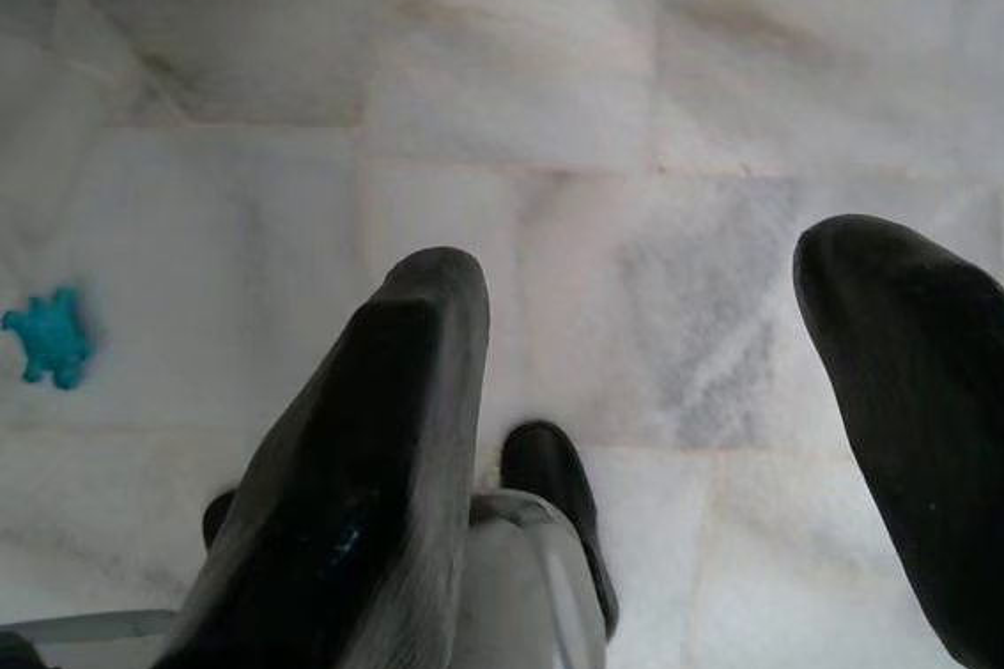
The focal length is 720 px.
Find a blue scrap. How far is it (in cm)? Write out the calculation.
Location: (48, 335)
Endpoints: (36, 296), (69, 389)
Size in pixels = √((69 - 36)² + (389 - 296)²) = 99 px
Actual size ≈ 9.3 cm
Depth = focal length × actual size / size in pixels = 720 × 9.3 / 99 = 67.6 cm
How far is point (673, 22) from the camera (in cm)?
67.9
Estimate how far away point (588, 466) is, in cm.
64.0
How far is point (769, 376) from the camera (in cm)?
63.8
